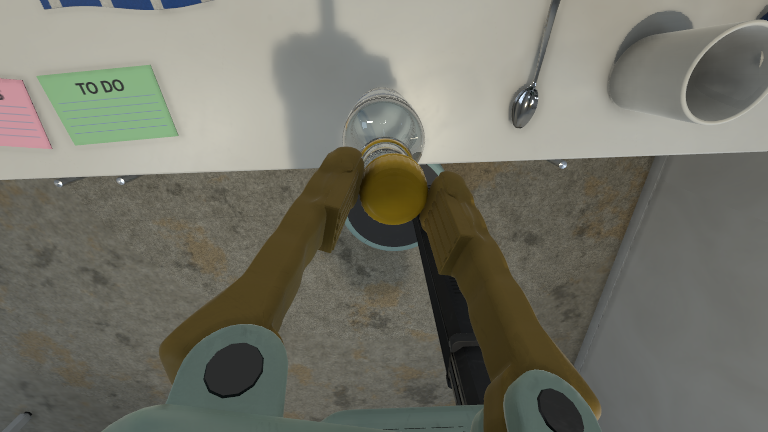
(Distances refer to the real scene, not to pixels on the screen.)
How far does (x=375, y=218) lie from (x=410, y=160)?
30mm

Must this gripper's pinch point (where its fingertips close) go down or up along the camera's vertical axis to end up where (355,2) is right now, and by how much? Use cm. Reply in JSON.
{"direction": "up", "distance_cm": 20.3}

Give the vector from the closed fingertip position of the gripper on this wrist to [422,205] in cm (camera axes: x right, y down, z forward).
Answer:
(1.3, 0.8, -0.4)

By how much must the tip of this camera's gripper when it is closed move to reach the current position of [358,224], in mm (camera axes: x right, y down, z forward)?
(-101, 45, 979)

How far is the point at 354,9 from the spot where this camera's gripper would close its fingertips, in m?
0.26

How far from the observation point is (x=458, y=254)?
10.7 centimetres

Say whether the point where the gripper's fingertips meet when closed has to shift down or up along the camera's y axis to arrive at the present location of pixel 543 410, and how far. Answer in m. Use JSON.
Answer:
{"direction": "down", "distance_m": 0.052}

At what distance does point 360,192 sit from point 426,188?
0.03m

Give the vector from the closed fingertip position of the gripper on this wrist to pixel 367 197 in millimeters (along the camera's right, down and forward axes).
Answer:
(-12, 4, -6)

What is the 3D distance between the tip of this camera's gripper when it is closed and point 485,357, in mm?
77

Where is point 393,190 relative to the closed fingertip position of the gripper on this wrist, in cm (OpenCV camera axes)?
(0.0, 0.1, -0.7)

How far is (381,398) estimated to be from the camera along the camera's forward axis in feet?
6.33

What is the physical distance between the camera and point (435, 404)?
1.97 meters

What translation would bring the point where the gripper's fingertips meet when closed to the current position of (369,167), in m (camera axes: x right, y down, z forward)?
(-0.011, -0.009, -0.007)

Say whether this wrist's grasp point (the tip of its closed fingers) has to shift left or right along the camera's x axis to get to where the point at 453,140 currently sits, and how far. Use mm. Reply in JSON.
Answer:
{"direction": "right", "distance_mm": 81}

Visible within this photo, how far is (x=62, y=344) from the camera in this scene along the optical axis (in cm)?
165.7

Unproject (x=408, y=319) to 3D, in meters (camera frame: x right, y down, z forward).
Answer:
(0.135, 0.569, 1.614)

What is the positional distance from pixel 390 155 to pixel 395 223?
0.03m

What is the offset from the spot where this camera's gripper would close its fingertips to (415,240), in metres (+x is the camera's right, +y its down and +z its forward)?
(0.119, 0.108, 1.015)

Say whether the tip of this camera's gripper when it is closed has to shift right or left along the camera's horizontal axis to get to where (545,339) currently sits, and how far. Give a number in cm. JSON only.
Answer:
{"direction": "right", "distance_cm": 3.8}
